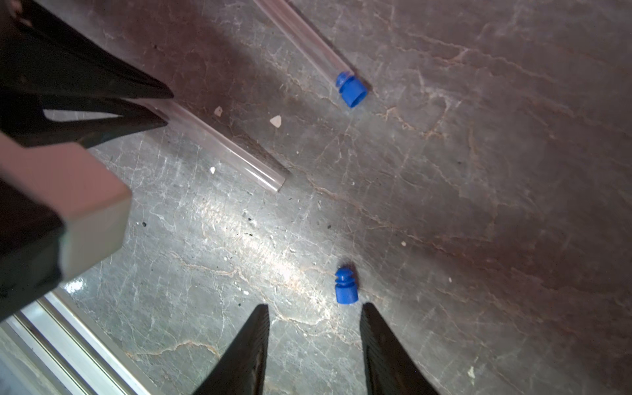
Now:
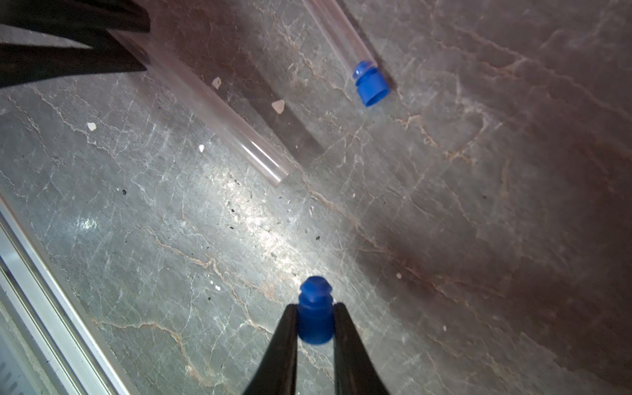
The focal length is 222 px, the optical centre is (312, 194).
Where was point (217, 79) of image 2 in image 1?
[218, 108]
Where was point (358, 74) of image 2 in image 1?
[340, 83]
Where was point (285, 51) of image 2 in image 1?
[275, 75]
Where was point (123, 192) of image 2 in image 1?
[143, 224]
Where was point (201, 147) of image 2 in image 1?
[213, 169]
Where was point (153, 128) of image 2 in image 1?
[164, 161]
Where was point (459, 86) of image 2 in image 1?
[421, 78]
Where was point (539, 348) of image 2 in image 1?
[528, 277]
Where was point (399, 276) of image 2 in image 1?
[404, 243]
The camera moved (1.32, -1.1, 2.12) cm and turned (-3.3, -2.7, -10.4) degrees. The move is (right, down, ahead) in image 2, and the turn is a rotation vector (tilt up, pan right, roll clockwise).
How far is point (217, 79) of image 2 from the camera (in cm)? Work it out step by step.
Same point in image 1: (218, 108)
Lens distortion: small, but non-square pixels can throw off triangulation
Estimated depth ~ 15.5 cm
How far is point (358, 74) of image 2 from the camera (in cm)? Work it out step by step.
Same point in image 1: (340, 83)
Lens distortion: small, but non-square pixels can throw off triangulation
Estimated depth ~ 12.5 cm
